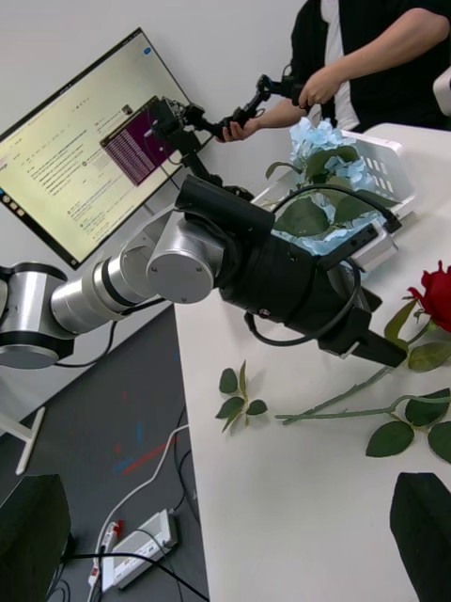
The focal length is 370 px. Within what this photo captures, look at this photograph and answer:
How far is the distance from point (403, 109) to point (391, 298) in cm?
86.6

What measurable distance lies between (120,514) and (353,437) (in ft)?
5.373

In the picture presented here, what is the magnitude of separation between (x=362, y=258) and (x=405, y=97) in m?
1.011

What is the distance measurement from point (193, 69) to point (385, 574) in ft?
7.767

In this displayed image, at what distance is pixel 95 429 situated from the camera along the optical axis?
2.354 metres

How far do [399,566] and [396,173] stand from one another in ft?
1.895

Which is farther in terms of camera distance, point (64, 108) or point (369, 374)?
point (64, 108)

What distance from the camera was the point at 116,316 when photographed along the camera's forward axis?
452 mm

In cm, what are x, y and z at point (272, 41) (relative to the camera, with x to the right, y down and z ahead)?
(29.3, -148.8, 208.7)

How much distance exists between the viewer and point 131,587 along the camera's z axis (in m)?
1.406

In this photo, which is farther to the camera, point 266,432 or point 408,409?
point 266,432

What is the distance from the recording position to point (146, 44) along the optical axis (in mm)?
1919

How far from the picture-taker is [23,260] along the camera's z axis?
94.77 inches

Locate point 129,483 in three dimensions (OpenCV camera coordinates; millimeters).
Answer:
(-455, 898, 1825)

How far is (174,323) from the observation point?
2.637m

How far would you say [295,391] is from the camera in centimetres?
55.1

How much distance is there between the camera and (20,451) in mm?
2803

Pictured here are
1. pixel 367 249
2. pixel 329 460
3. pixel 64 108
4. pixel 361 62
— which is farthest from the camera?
pixel 64 108

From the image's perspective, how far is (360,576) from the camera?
0.350m

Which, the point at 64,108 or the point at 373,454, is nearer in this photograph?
the point at 373,454

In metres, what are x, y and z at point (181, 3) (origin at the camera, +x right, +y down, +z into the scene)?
(-0.204, -1.569, 1.916)

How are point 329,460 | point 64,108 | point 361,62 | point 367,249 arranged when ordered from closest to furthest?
point 367,249 → point 329,460 → point 361,62 → point 64,108

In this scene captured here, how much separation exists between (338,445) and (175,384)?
69.81 inches
